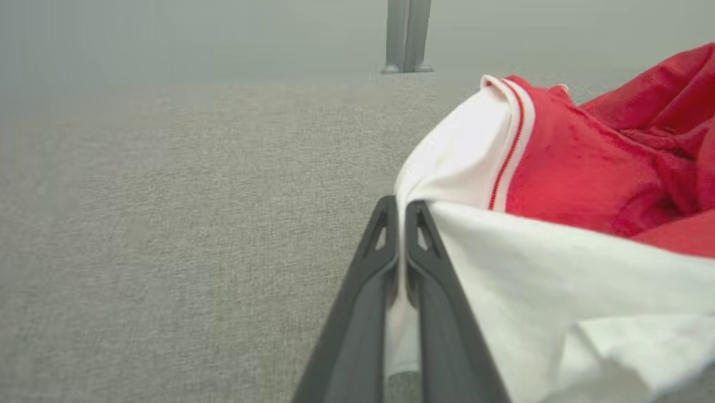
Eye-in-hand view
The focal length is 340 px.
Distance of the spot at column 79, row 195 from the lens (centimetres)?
Roughly 22.5 centimetres.
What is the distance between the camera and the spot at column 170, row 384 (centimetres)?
That's 14.7 centimetres.
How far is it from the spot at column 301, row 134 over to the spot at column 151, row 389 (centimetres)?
Straight line: 17.7 centimetres.
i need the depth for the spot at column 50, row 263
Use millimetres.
Roughly 190 millimetres.
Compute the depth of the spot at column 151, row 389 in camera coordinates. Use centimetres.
The camera is 14.6 centimetres from the spot at column 151, row 389.
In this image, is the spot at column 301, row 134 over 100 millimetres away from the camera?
Yes.
